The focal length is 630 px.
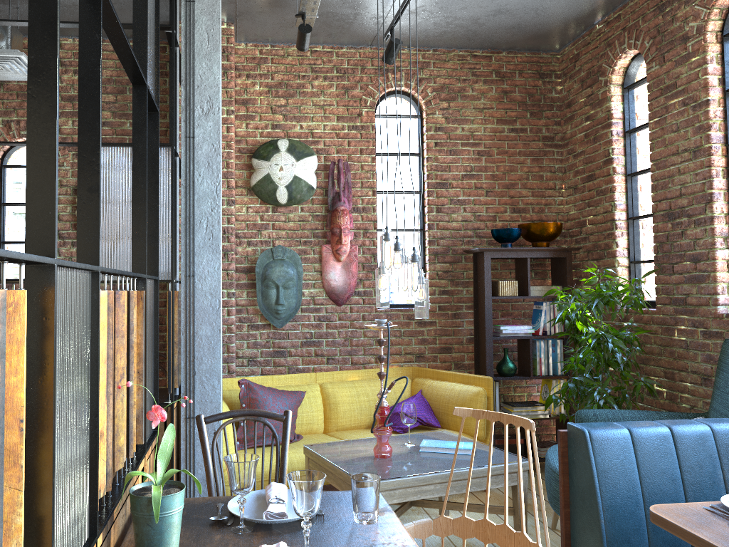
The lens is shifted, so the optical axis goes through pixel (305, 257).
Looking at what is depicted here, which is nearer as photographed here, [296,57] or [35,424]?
[35,424]

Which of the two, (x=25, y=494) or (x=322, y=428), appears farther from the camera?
(x=322, y=428)

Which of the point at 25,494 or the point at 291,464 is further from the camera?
the point at 291,464

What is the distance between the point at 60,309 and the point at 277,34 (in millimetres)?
4052

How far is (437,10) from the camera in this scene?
4.41 m

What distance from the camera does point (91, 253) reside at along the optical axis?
1415mm

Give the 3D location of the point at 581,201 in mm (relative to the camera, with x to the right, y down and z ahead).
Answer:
(2155, -431, 4883)

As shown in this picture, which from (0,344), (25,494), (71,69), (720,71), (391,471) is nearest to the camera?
(0,344)

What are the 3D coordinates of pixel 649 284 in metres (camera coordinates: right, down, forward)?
(2.35, 0.19, 4.28)

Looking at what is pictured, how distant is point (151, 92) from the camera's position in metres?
2.27

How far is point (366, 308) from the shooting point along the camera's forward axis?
492 cm

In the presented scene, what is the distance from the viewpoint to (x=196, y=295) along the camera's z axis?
329 centimetres

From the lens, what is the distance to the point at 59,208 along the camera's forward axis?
471 cm

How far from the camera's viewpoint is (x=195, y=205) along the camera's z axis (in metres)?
3.32

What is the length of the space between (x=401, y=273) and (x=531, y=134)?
102 inches

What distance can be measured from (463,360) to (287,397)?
1.61 metres

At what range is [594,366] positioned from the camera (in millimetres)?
3943

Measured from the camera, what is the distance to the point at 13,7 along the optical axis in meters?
4.29

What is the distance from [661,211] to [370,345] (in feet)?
7.23

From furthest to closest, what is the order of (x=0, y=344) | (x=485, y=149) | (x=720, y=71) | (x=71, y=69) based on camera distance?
(x=485, y=149)
(x=71, y=69)
(x=720, y=71)
(x=0, y=344)

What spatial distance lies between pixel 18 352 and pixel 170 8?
2874 millimetres

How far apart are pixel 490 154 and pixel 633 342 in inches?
75.4

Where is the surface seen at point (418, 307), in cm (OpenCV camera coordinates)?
(61, 27, 340)
